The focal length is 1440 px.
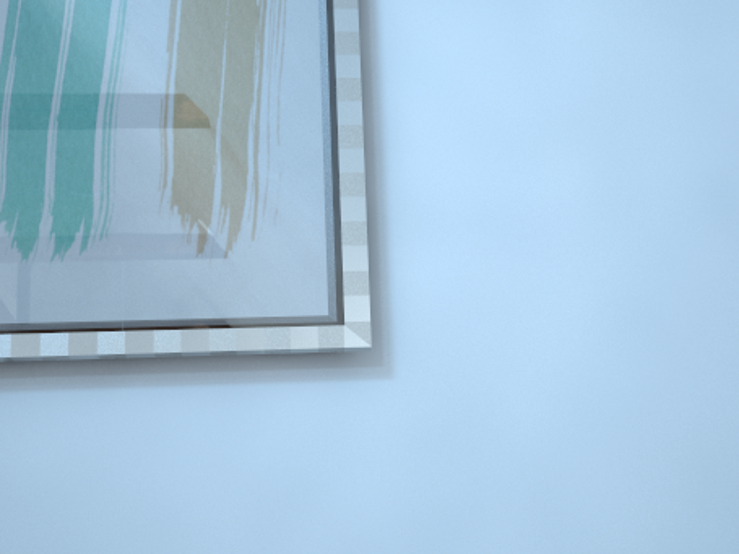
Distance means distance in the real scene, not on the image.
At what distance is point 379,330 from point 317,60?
402 mm

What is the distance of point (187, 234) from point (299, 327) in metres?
0.20

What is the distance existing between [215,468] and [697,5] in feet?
3.32

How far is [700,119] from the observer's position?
2.15 m

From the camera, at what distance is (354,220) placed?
2037mm

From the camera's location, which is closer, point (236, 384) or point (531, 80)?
point (236, 384)

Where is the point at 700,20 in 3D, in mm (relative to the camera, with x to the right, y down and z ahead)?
(512, -399, 2195)

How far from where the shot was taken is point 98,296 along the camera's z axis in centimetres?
199

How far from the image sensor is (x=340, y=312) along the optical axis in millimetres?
2003

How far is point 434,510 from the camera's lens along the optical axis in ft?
6.45

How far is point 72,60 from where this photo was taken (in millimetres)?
2085

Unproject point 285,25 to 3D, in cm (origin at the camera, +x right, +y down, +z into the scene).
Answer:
(-12, -36, 212)

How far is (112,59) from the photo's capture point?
6.85 feet

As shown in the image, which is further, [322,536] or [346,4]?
[346,4]

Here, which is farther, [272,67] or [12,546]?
[272,67]

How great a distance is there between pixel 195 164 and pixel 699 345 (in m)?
0.76

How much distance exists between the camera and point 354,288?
201cm

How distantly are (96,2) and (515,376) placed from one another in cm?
80

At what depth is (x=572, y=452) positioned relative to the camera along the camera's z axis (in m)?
2.00

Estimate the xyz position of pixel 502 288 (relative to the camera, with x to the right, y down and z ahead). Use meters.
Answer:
(0.19, 0.02, 2.06)

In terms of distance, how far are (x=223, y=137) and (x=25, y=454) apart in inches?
19.9
